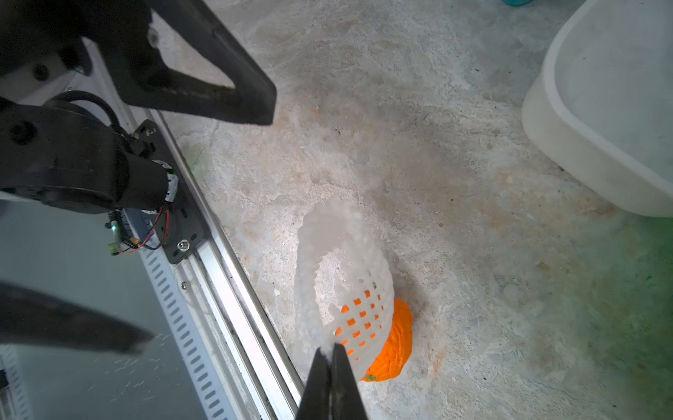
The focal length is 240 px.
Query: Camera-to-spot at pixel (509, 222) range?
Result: 21.9 centimeters
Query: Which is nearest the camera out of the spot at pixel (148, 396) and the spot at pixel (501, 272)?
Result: the spot at pixel (501, 272)
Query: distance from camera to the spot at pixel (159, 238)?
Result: 32.4 centimeters
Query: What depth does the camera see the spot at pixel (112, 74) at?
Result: 10.5 centimeters
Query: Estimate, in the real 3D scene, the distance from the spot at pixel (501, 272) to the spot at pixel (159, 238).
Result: 40.5 centimeters
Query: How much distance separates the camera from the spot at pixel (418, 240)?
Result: 24.2 centimeters
